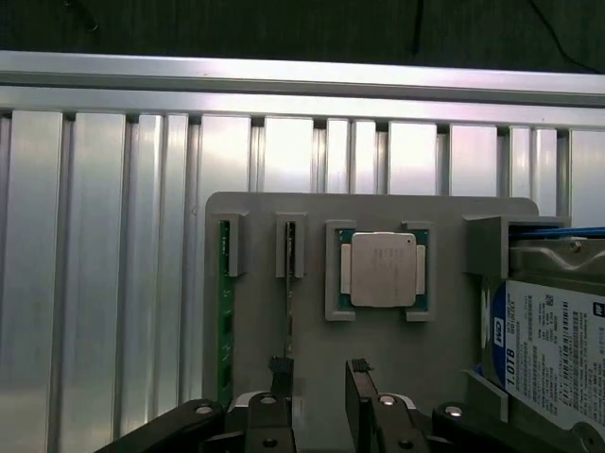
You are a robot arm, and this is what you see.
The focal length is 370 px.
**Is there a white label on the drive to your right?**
Yes, the drive has a white printed label.

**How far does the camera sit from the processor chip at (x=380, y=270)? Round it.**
21 cm

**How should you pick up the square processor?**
Gently, by its edges.

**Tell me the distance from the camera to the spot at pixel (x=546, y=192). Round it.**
24 cm

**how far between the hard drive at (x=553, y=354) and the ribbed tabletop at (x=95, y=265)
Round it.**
25 cm

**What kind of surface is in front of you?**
It's a ribbed, silvery metal surface.

